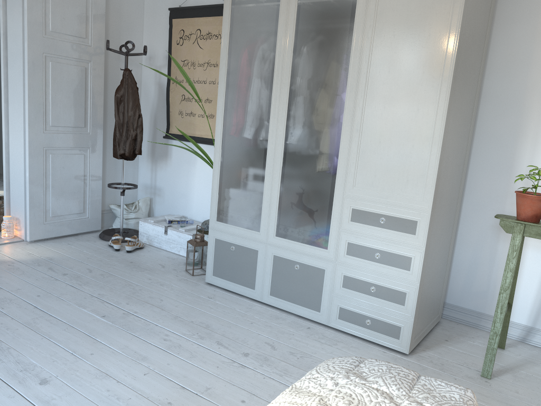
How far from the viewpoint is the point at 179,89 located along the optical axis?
13.6 feet

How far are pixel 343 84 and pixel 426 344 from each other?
3.42 metres

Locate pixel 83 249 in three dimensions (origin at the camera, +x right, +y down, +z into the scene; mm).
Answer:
(-1487, 304, 3730)

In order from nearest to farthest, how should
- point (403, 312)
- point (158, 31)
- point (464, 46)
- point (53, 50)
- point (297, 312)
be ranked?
point (464, 46), point (403, 312), point (297, 312), point (53, 50), point (158, 31)

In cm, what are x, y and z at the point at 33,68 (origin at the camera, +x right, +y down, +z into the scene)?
(-178, -108, 353)

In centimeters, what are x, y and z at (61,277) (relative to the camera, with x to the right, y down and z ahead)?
(-138, 44, 310)

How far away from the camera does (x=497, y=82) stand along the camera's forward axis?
274cm

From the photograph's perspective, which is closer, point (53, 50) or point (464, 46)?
point (464, 46)

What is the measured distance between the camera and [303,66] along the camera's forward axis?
5.36m

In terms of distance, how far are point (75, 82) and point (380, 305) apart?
9.80ft

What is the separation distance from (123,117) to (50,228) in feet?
3.62

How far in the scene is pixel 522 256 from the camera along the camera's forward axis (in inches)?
109

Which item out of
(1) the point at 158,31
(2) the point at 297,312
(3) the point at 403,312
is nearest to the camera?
(3) the point at 403,312

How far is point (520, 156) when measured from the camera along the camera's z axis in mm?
2710

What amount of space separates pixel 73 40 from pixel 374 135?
268 cm

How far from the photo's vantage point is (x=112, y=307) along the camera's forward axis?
2.72 m

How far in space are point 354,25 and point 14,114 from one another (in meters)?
2.78

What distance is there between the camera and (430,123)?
7.41 ft

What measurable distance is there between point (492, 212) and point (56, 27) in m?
3.41

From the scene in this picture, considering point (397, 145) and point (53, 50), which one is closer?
point (397, 145)

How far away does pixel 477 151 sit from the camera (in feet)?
9.31

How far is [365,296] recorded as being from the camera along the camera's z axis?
2552 millimetres
